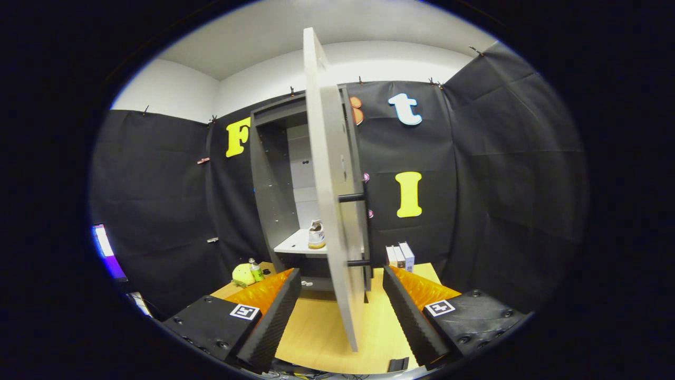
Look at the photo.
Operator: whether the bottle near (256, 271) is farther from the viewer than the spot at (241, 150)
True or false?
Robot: False
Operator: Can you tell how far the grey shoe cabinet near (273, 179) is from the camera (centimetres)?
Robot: 68.0 cm
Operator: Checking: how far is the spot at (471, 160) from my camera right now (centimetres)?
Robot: 78.2 cm
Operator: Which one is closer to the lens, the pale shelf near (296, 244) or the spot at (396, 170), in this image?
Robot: The pale shelf near (296, 244)
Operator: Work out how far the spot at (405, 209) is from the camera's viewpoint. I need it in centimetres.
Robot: 98.7 cm
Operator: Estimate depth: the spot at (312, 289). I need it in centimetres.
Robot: 58.6 cm
